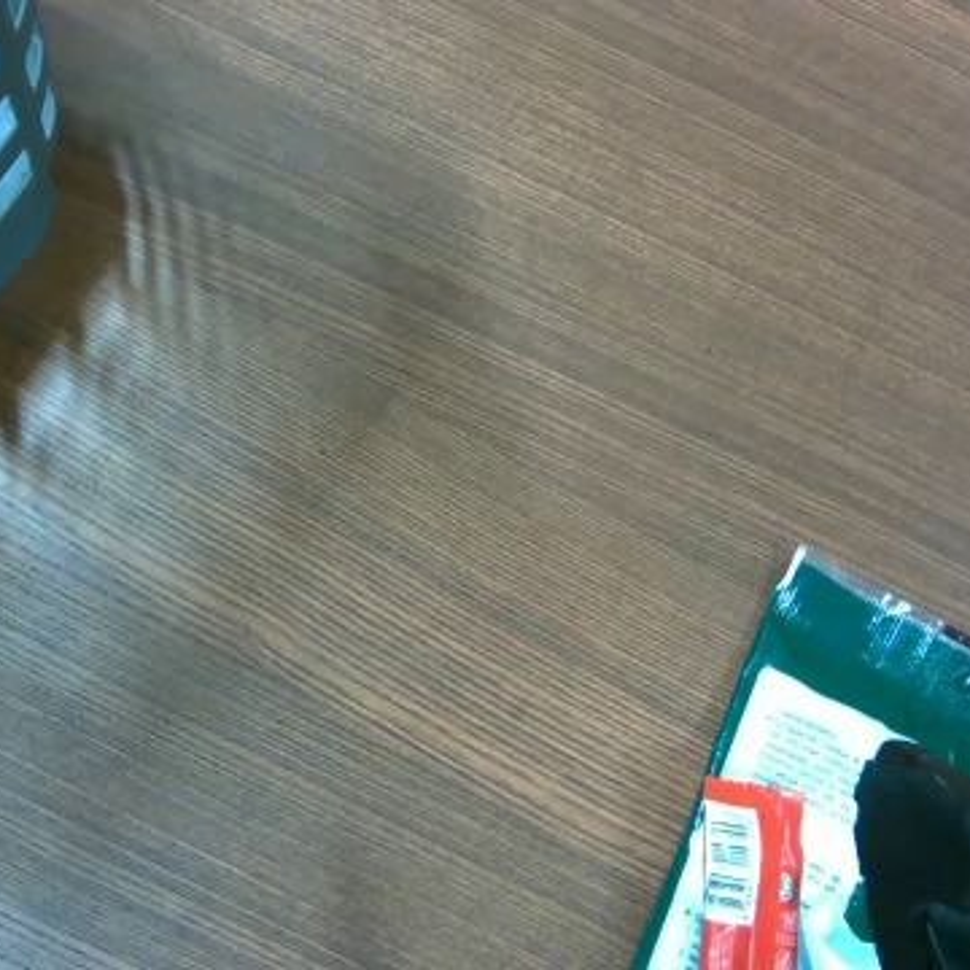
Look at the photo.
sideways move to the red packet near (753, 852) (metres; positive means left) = -0.108
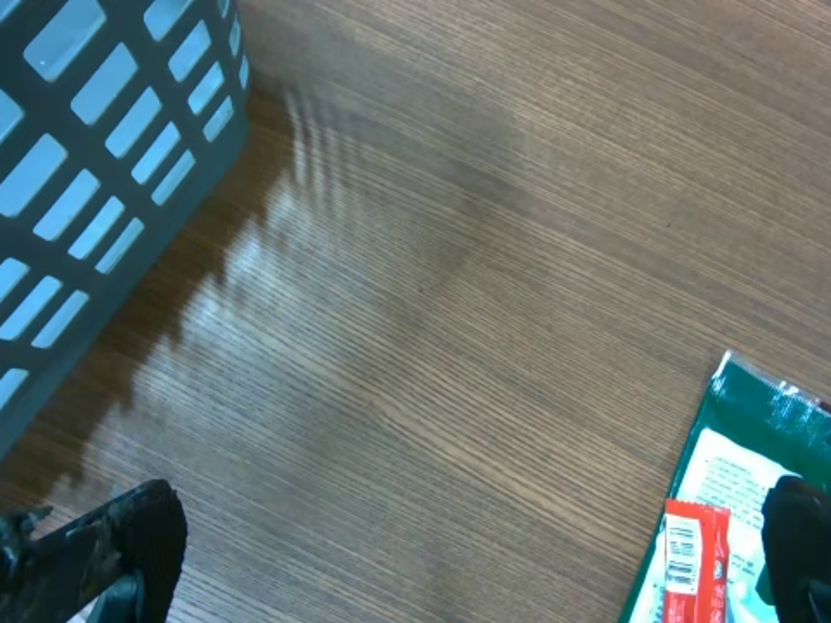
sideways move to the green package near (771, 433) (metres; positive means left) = -0.154
